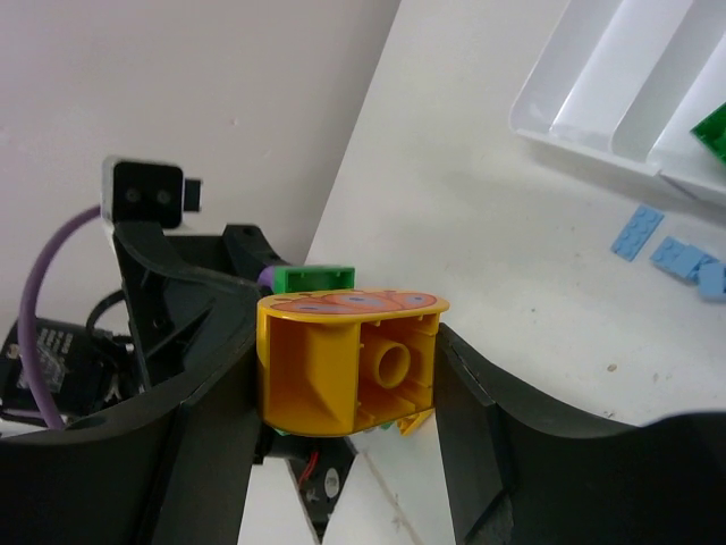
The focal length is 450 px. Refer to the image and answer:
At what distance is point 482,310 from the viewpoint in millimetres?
363

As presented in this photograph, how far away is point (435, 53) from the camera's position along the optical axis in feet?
1.748

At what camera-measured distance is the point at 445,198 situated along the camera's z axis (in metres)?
0.446

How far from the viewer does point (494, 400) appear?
3.26 inches

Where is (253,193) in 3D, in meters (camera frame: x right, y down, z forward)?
(-0.184, -0.135, 0.738)

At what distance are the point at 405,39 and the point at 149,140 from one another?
1.292ft

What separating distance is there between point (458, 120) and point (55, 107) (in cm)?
52.7

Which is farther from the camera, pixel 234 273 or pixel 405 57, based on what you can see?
pixel 405 57

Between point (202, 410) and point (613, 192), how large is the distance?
0.291 metres

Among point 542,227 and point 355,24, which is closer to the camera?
point 542,227

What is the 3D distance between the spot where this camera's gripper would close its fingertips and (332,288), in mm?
34

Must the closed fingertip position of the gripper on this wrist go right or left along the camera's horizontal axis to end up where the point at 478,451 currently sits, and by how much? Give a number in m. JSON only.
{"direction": "right", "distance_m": 0.026}

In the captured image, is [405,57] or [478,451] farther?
[405,57]

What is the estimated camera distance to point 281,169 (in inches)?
29.32

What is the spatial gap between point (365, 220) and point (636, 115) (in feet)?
1.200

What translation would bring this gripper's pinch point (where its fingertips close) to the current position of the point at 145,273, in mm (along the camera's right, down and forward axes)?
(-105, -21, 74)

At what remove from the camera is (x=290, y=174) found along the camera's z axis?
75.4 cm

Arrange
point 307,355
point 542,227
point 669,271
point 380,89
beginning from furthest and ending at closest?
1. point 380,89
2. point 542,227
3. point 669,271
4. point 307,355

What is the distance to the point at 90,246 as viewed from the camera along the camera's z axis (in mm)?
658

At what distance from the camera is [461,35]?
49.3cm

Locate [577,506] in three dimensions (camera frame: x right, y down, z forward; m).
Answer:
(0.025, 0.027, 0.052)

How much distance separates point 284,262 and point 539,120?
0.226 meters

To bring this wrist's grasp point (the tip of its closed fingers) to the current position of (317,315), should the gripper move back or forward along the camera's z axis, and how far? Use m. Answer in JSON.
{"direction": "back", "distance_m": 0.035}

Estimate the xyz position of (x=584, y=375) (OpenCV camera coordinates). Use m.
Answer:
(0.136, 0.061, 0.275)

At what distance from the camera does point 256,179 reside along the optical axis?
2.406 feet

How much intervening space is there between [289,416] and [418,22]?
2.006ft

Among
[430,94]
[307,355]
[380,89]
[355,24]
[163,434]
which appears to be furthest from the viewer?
[355,24]
